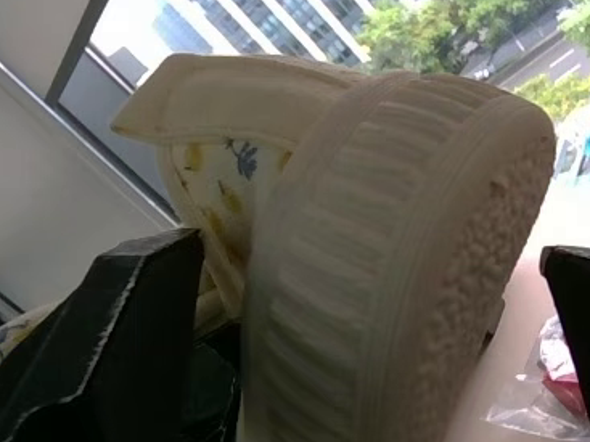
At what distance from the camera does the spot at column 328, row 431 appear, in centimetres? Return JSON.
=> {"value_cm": 8.8}
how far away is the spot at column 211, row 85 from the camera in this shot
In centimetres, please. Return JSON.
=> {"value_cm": 12.0}
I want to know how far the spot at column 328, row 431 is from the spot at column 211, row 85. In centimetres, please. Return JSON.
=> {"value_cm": 6.6}
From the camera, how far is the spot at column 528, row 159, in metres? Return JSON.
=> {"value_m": 0.095}
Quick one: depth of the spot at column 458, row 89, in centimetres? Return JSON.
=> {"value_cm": 9.5}
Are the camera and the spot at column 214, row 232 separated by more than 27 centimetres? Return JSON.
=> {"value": false}
